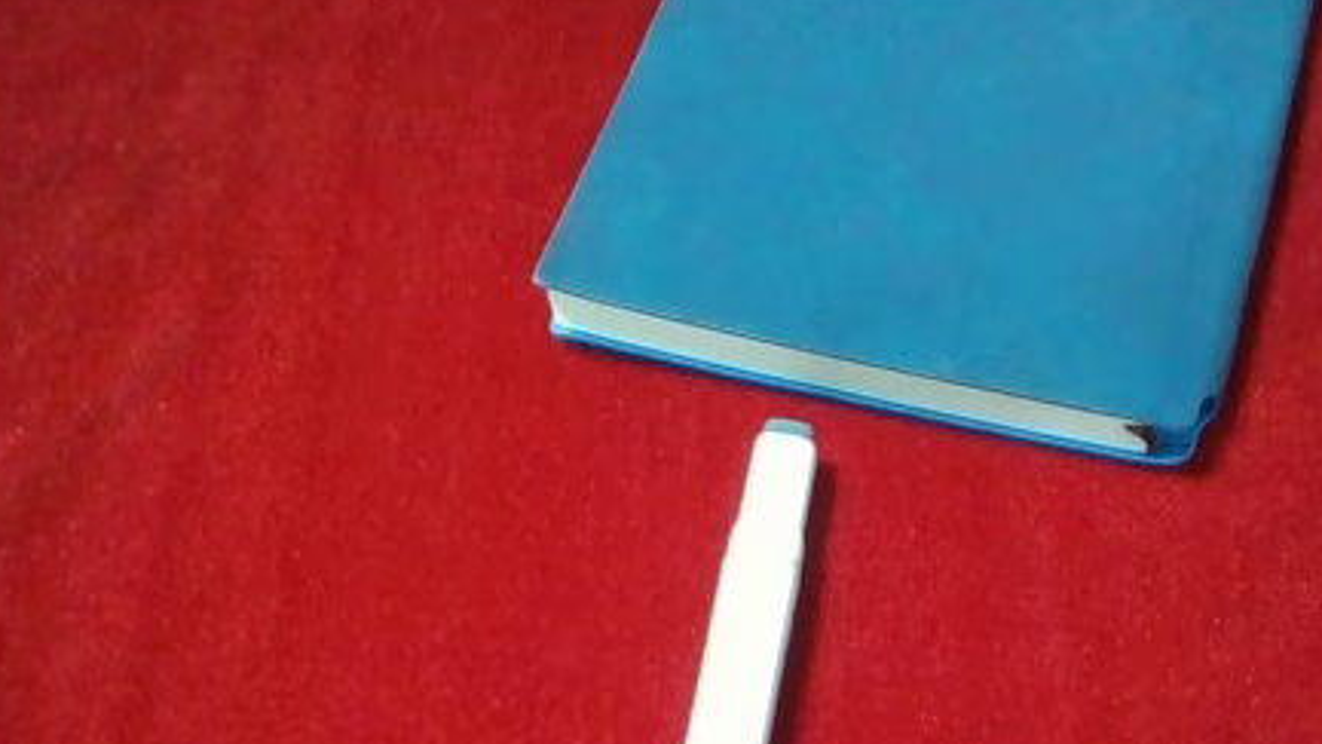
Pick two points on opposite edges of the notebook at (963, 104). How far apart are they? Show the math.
True size ≈ 15.7 cm
Edges: (647, 38), (1273, 169)
Apparent size = √((1273 − 647)² + (169 − 38)²) = 640 px
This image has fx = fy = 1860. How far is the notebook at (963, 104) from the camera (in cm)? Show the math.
Distance = focal length × true size ÷ apparent size = 1860 × 15.7 ÷ 640 = 45.6 cm
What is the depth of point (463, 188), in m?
0.473
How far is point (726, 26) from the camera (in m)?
0.470
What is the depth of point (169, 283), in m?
0.463
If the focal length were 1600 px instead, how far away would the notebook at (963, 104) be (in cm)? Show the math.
Distance = focal length × true size ÷ apparent size = 1600 × 15.7 ÷ 640 = 39.2 cm
